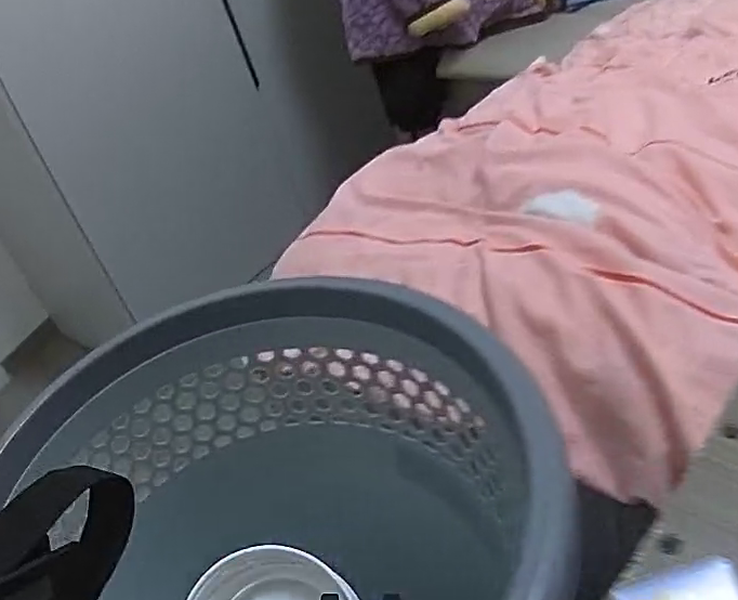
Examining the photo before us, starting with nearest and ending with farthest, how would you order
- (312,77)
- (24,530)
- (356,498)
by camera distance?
1. (24,530)
2. (356,498)
3. (312,77)

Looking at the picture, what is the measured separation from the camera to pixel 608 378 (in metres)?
0.400

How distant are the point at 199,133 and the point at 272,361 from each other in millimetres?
1123

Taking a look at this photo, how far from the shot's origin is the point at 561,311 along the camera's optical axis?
1.475 ft

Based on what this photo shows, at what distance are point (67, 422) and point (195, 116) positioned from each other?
1.143 m

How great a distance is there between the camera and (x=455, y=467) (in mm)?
325

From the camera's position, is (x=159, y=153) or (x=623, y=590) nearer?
(x=623, y=590)

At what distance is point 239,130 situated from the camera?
1431 millimetres

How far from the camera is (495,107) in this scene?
2.432 feet

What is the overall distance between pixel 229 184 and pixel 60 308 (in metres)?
0.590

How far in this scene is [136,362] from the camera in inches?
12.95

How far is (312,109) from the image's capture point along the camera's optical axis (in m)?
1.564

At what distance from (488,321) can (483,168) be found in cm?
19.2

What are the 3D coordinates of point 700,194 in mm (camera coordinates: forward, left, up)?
(500, -271, 99)

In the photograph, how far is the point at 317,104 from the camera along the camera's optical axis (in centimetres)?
157.2

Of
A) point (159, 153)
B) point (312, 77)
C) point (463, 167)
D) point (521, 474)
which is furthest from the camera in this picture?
point (312, 77)

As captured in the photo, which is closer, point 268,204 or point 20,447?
point 20,447

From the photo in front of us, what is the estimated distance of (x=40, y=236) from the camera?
4.470 feet

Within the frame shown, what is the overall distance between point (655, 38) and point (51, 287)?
1.422 m

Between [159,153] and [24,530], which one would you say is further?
[159,153]

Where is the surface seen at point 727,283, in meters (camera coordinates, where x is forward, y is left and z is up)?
(0.419, -0.249, 0.023)

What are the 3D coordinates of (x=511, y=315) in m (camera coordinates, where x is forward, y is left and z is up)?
(0.476, -0.103, -0.010)

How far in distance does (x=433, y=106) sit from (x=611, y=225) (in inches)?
34.88
